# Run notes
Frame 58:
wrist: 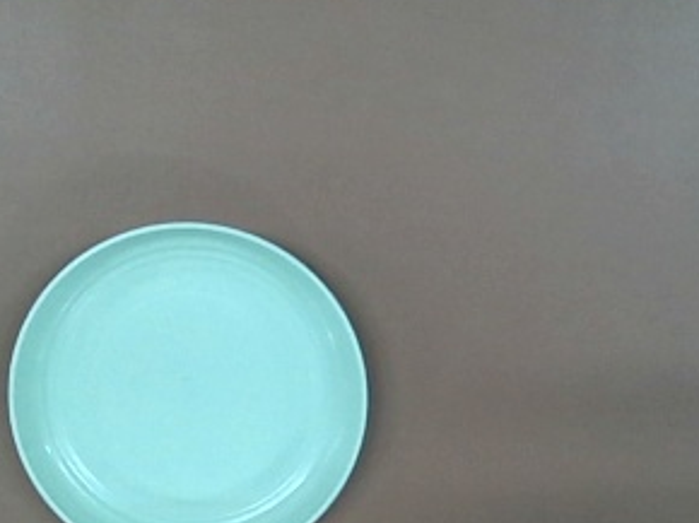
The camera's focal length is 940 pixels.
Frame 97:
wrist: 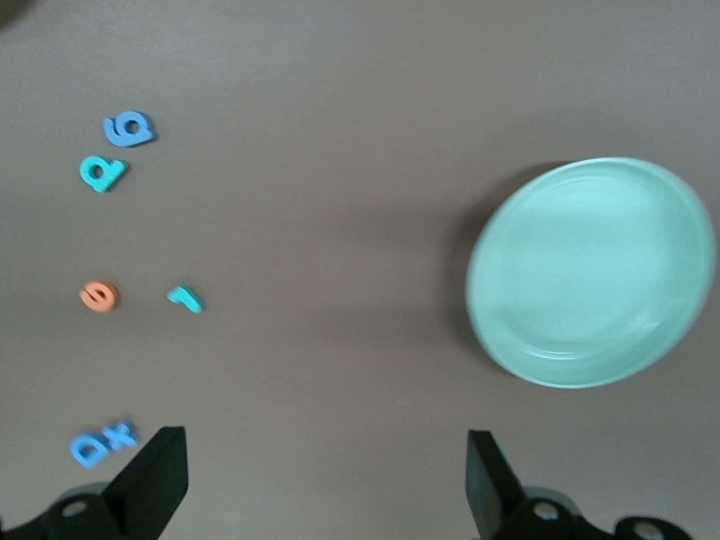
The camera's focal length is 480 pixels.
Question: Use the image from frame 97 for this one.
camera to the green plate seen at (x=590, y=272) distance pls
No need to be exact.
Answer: 40 cm

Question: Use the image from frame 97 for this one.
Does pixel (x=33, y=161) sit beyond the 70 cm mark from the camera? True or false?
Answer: false

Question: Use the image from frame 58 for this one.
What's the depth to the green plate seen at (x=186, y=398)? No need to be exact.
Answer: 53 cm

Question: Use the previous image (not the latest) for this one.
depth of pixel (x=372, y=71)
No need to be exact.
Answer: 53 cm

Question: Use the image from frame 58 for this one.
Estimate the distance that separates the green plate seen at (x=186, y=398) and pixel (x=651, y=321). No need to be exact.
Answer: 27 cm

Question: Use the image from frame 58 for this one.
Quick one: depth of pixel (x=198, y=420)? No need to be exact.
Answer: 53 cm

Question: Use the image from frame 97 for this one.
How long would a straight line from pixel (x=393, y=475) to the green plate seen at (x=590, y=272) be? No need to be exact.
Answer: 27 cm

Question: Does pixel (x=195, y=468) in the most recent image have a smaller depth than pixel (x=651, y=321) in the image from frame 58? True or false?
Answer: true

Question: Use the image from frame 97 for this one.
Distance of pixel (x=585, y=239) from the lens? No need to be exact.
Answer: 39 cm

